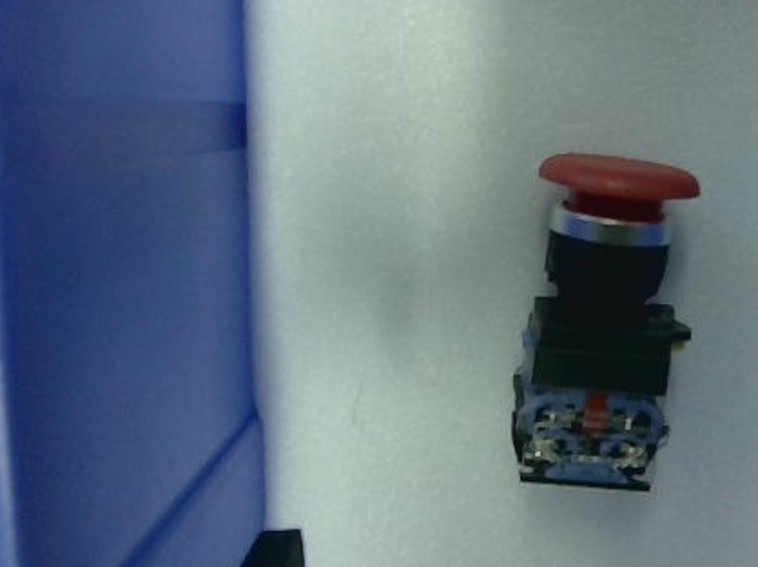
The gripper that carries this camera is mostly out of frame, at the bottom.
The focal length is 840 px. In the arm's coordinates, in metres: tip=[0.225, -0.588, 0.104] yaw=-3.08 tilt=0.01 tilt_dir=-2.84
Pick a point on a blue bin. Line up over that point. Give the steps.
Blue bin: pixel (86, 187)
Where the gripper would land: (553, 461)
Gap right in the picture ≈ -0.081 m
Gap up in the picture ≈ 0.070 m
Picture right, in the arm's axes = (cos(yaw), sin(yaw)) = (cos(-3.08), sin(-3.08)) = (-0.998, -0.062)
Picture up, in the arm's axes = (-sin(yaw), cos(yaw)) = (0.062, -0.998)
Move = gap right × picture right + gap up × picture up = -0.081 × (-0.998, -0.062) + 0.070 × (0.062, -0.998) = (0.085, -0.065) m
New position = tip + move = (0.225, -0.588) + (0.085, -0.065) = (0.310, -0.653) m
Length of the move = √(0.085² + (-0.065)²) = 0.107 m
Lined up before the move (within 0.02 m)? 0.107 ≥ 0.02, so no
